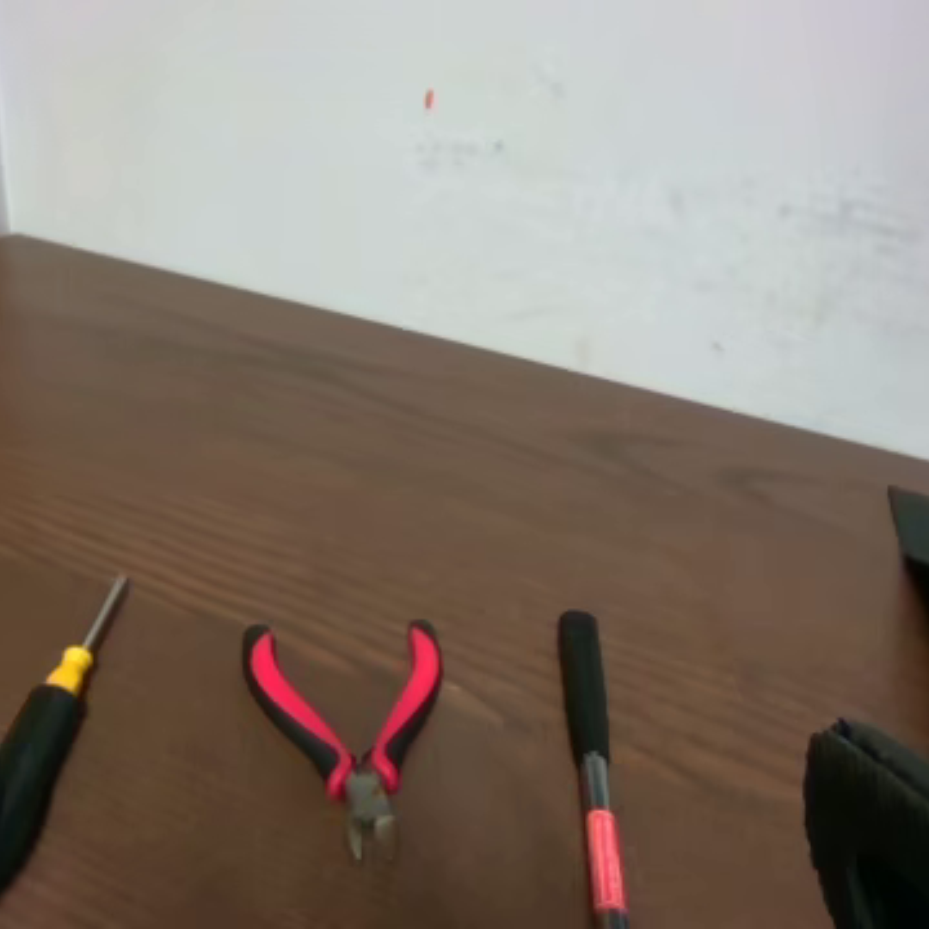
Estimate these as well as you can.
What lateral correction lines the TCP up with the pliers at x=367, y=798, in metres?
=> left: 0.013 metres
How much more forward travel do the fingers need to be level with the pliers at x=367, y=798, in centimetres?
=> 13.1 centimetres
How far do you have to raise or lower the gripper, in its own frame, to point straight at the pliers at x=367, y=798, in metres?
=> down: 0.150 metres
